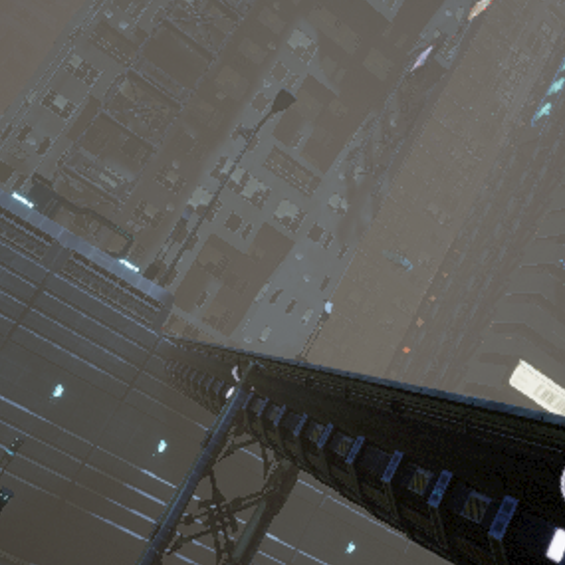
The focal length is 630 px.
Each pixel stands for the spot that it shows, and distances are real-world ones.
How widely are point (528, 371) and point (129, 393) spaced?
115 ft

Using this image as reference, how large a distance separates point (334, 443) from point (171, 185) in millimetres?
36550

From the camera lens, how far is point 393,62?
5296 centimetres

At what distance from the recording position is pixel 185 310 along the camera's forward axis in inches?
1876

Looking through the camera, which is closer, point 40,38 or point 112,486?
point 112,486

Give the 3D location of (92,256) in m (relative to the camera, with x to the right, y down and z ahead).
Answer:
(-9.30, -1.21, 30.89)

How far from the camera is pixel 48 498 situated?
1149 inches

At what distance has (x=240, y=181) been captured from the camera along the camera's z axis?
158 feet

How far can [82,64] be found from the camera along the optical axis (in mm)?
44530

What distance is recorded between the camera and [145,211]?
45.5 meters

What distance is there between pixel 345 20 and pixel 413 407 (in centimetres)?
4634

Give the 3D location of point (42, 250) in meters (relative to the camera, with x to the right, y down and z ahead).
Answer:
(-11.35, -1.45, 29.90)

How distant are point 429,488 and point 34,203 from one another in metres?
27.3

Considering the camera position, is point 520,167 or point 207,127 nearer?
point 207,127

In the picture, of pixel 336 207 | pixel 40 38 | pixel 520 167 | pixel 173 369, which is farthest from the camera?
pixel 40 38

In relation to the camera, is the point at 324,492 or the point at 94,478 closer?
the point at 94,478

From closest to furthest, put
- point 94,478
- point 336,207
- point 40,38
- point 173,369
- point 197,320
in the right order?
point 173,369
point 94,478
point 197,320
point 336,207
point 40,38

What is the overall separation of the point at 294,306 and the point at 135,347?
65.8 ft

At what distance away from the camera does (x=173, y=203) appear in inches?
1818

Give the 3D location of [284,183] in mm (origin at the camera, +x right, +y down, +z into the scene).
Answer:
(102, -7578, 49174)

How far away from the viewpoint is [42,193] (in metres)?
32.3

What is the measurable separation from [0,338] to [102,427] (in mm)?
6270

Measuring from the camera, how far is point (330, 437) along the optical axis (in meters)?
12.5
